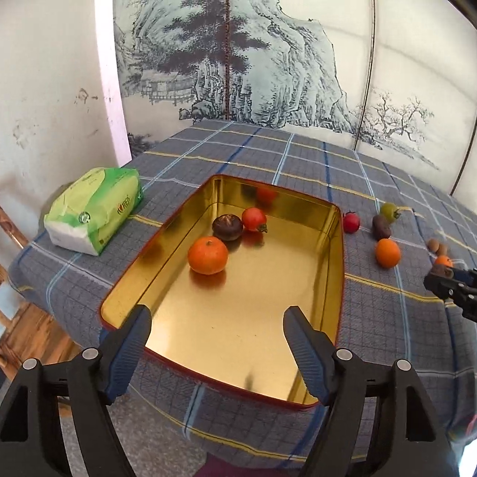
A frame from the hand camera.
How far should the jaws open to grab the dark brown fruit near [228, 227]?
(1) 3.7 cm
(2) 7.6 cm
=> 1
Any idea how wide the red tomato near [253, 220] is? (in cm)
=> 2.9 cm
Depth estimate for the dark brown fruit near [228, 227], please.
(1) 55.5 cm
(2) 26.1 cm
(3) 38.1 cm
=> 2
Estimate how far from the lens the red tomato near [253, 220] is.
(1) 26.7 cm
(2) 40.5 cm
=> 1
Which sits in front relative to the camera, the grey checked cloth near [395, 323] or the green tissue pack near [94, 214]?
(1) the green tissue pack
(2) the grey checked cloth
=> 2
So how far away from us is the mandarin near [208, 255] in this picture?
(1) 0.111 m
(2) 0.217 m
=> 2
